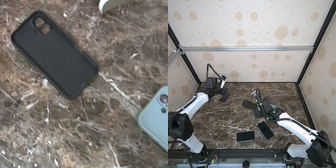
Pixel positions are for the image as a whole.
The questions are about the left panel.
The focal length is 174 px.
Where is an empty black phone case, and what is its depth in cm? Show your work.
Pixel: (54, 54)
Edges: (22, 22), (87, 86)
Size in the image = √((87 - 22)² + (86 - 22)²) = 91 px
Physical size ≈ 15.3 cm
Distance = focal length × physical size / size in the image = 174 × 15.3 / 91 = 29.3 cm
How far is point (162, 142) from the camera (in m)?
0.248
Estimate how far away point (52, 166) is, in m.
0.251
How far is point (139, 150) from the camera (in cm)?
25.2
